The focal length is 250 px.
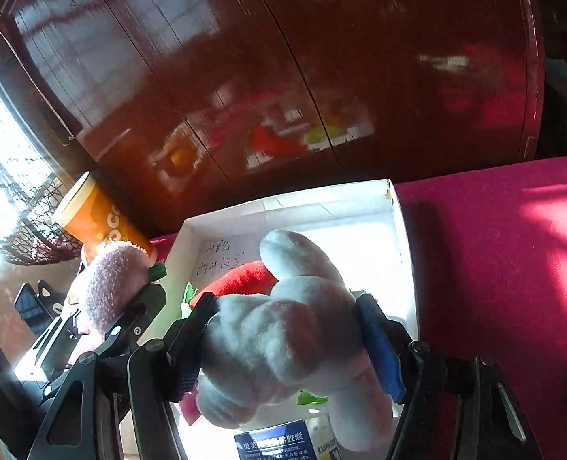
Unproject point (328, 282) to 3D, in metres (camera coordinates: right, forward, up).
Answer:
(0.020, 0.110, -0.024)

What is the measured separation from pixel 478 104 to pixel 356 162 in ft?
0.495

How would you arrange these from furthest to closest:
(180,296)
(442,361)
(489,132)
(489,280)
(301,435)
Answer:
(180,296) > (489,132) > (489,280) > (301,435) > (442,361)

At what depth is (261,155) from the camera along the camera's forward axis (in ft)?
0.834

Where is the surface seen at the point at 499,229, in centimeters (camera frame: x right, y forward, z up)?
(20.0, 16.7, 0.2)

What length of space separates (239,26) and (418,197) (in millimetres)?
234

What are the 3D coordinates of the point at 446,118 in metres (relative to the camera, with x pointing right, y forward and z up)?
(0.157, 0.187, 0.110)

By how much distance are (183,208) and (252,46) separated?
9.37 inches

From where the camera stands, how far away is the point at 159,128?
233 mm

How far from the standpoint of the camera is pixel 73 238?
643 mm

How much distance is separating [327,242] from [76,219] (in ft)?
1.005

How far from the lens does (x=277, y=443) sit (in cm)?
10.3

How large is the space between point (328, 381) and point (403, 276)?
0.128 metres

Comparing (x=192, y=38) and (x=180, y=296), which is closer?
(x=192, y=38)

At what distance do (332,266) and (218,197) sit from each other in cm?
21.6

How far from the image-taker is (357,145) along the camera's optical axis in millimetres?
232

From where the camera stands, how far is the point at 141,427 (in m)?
0.038

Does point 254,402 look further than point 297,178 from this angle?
No

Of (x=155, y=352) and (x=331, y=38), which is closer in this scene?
(x=155, y=352)

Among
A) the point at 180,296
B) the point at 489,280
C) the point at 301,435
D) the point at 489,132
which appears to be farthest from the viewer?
the point at 180,296

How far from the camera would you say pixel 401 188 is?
0.248 metres

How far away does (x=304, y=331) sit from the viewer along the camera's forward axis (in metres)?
0.082

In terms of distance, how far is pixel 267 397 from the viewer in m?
0.077
